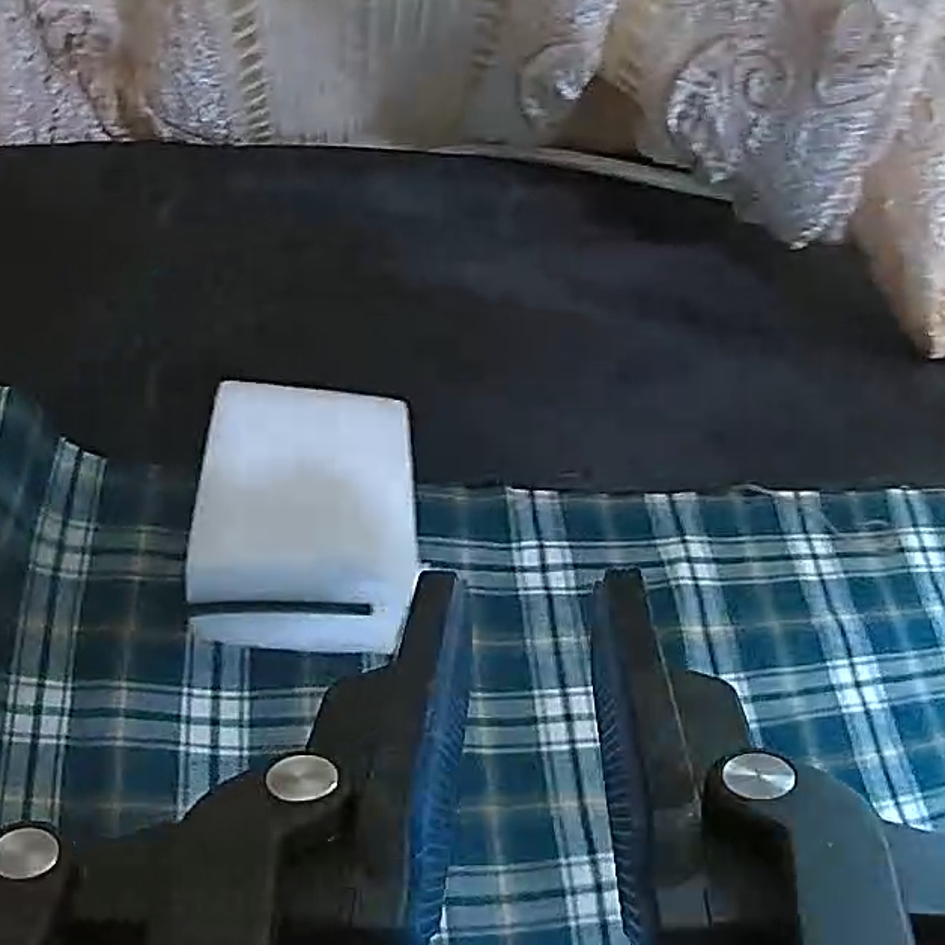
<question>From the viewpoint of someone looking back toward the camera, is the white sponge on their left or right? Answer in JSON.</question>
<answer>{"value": "right"}</answer>
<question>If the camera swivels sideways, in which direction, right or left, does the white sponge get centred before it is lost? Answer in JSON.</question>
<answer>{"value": "left"}</answer>
